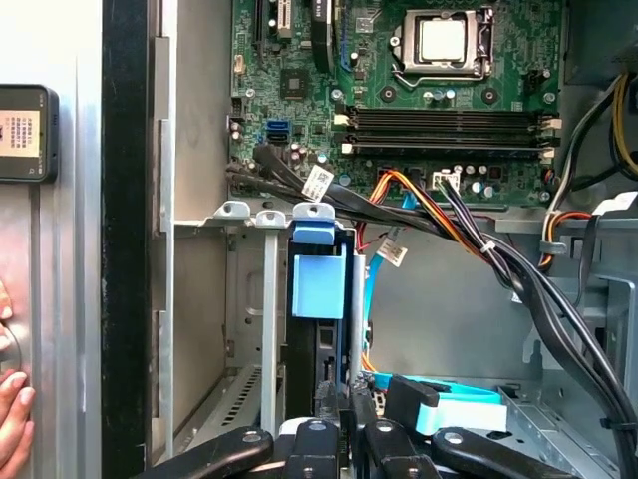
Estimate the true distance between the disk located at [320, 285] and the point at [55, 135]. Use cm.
It's about 29.1 centimeters.
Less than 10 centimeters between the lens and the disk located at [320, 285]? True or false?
false
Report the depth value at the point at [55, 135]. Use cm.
The depth is 32.3 centimeters.
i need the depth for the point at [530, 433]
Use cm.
The point at [530, 433] sits about 24.8 centimeters away.
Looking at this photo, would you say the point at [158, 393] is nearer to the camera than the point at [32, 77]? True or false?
true
